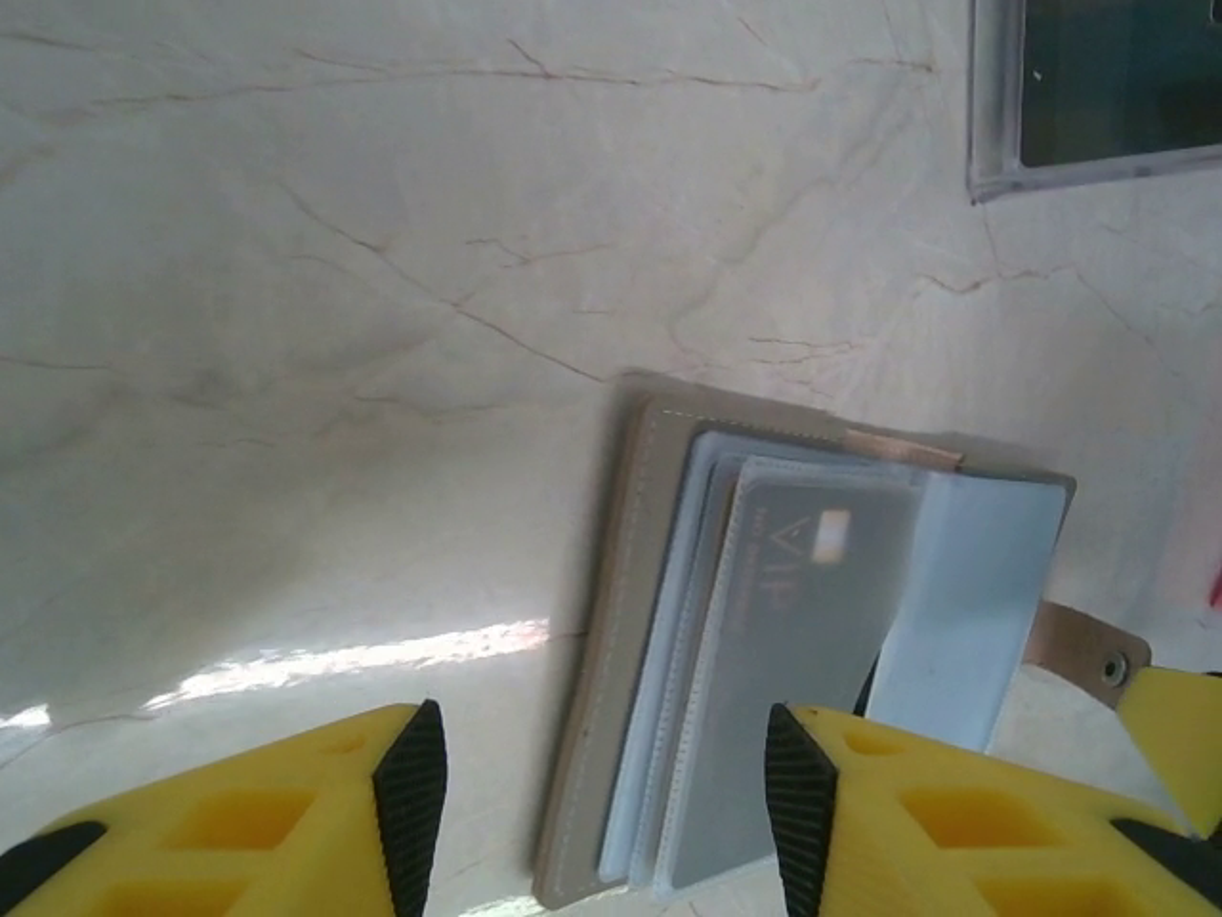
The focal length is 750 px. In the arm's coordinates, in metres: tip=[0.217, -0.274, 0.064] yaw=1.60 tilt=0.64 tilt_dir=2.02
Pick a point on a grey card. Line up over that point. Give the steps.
Grey card: pixel (812, 648)
Spot straight below the gripper: (454, 618)
Gap right in the picture ≈ 0.077 m
Gap up in the picture ≈ -0.021 m
Picture right, in the arm's axes = (cos(yaw), sin(yaw)) = (cos(1.60), sin(1.60)) = (-0.029, 1.000)
Picture up, in the arm's axes = (-sin(yaw), cos(yaw)) = (-1.000, -0.029)
Move = gap right · picture right + gap up · picture up = 0.077 · (-0.029, 1.000) + (-0.021) · (-1.000, -0.029) = (0.019, 0.078) m
New position = tip + move = (0.217, -0.274) + (0.019, 0.078) = (0.236, -0.196) m
Length of the move = √(0.019² + 0.078²) = 0.080 m
Lined up already (within 0.02 m)? 0.080 ≥ 0.02, so no
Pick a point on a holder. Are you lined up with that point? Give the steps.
Holder: pixel (631, 631)
Spot straight below the gripper: (454, 618)
Gap right in the picture ≈ 0.034 m
Gap up in the picture ≈ -0.009 m
Picture right, in the arm's axes = (cos(yaw), sin(yaw)) = (cos(1.60), sin(1.60)) = (-0.029, 1.000)
Picture up, in the arm's axes = (-sin(yaw), cos(yaw)) = (-1.000, -0.029)
Move = gap right · picture right + gap up · picture up = 0.034 · (-0.029, 1.000) + (-0.009) · (-1.000, -0.029) = (0.008, 0.034) m
New position = tip + move = (0.217, -0.274) + (0.008, 0.034) = (0.225, -0.240) m
Length of the move = √(0.008² + 0.034²) = 0.035 m
Lined up (within 0.02 m)? 0.035 ≥ 0.02, so no
